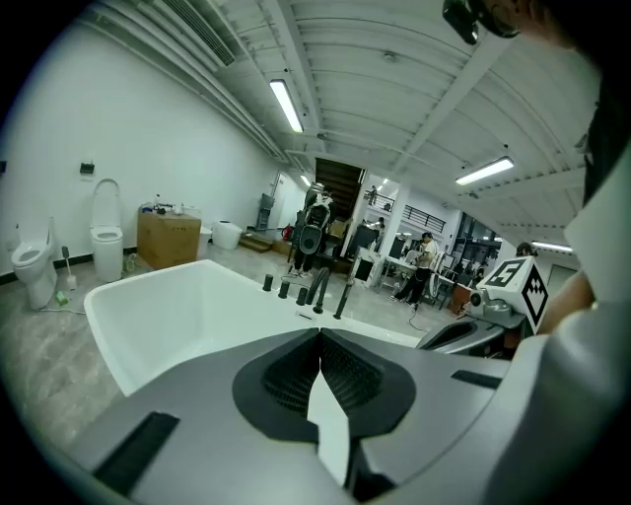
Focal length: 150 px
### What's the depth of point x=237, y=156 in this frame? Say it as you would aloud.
Two hundred seventy-one centimetres.

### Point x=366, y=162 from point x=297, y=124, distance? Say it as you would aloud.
One hundred eighty-nine centimetres.

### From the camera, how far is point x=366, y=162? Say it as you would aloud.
Three hundred twenty centimetres.

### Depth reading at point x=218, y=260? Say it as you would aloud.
Two hundred twenty-five centimetres.

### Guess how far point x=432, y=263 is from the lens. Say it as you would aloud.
Two hundred forty-seven centimetres.

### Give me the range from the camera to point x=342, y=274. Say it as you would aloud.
Three hundred sixty centimetres.

